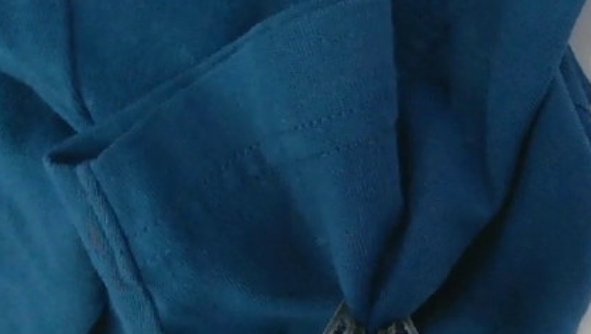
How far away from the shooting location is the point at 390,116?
0.12 meters

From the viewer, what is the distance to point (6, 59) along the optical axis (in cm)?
15.9

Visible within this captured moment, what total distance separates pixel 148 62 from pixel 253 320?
0.06 m

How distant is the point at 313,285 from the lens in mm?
137

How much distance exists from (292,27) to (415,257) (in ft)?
0.17

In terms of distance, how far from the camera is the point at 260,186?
0.14 metres

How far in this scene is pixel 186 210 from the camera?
0.14 m

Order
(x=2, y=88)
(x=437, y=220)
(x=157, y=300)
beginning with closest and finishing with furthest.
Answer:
(x=437, y=220) → (x=157, y=300) → (x=2, y=88)

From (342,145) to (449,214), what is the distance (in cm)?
2.7

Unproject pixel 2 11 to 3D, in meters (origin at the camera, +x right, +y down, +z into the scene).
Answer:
(-0.065, -0.035, 0.154)

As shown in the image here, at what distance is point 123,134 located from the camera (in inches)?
5.67

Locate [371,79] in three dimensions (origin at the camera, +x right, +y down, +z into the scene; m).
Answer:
(0.016, -0.017, 0.123)

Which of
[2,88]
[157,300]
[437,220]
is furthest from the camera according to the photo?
[2,88]

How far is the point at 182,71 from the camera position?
0.14m

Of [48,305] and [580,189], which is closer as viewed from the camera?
[580,189]

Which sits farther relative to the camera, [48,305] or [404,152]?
[48,305]

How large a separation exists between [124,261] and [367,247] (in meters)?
0.06

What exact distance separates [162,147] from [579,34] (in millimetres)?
97

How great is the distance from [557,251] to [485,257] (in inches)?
0.64

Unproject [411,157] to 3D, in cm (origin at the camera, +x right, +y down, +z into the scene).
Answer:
(2.5, -0.2, 13.0)

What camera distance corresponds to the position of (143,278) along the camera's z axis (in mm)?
147

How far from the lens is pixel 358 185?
0.12 m

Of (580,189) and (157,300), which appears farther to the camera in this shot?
(157,300)
